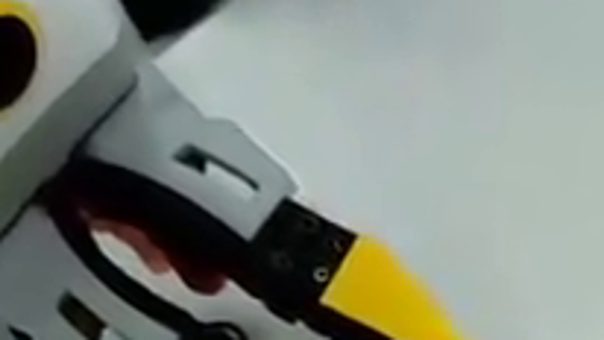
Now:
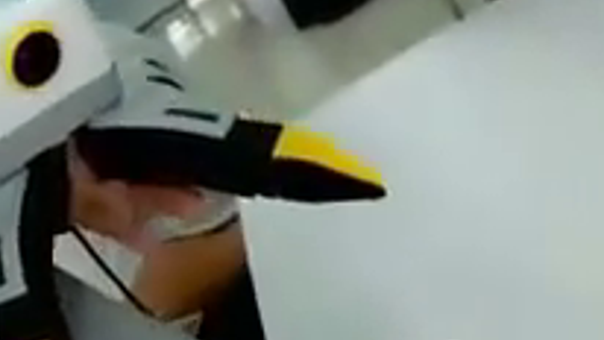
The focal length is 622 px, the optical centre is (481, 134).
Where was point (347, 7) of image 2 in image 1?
[191, 16]
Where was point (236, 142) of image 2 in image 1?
moved
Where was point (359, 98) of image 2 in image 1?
hidden
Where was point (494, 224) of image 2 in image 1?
hidden
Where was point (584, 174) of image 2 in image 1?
[302, 118]
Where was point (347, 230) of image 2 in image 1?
hidden
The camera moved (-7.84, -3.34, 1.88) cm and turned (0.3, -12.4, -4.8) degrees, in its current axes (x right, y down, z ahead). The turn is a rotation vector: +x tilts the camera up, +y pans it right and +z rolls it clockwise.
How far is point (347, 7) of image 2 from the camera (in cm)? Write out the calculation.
In image 1: (191, 16)
Lens distortion: too large to triangulate
Depth ≈ 375.4 cm
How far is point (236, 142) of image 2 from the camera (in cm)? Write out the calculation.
In image 1: it moved, so can't triangulate
Depth ≈ 23.7 cm
